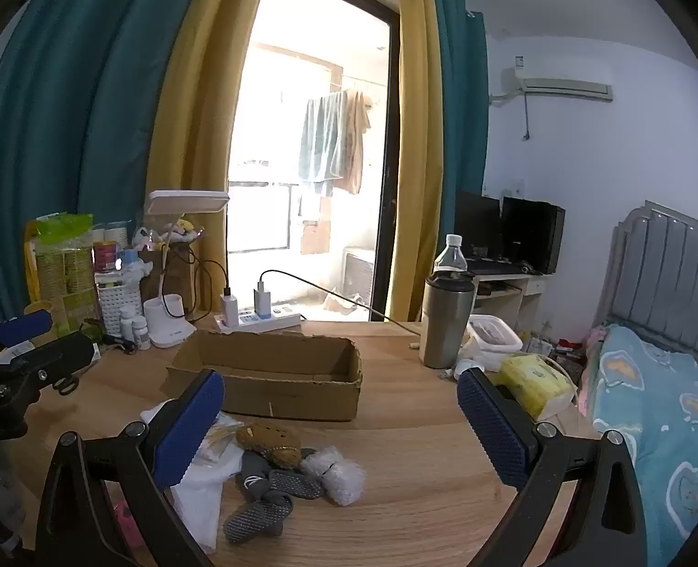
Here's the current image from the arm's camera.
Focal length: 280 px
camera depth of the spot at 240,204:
209.2 cm
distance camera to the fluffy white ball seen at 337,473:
22.8 cm
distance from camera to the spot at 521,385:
35.8 cm
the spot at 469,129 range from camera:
142.1 cm
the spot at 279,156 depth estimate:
188.7 cm
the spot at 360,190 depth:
174.5 cm
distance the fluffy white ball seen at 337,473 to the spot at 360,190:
170.8 cm
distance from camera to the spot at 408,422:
34.9 cm
